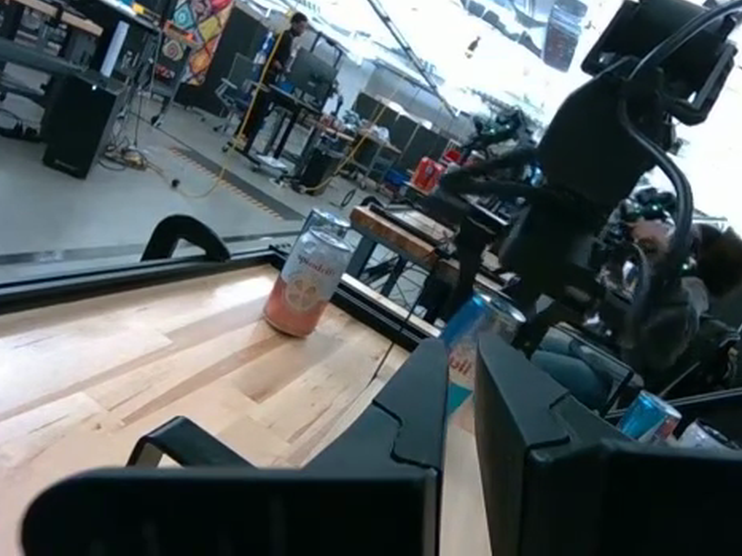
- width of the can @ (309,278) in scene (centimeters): 6.2
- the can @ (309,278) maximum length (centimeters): 12.9
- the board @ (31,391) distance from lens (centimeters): 33.8
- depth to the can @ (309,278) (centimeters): 58.6
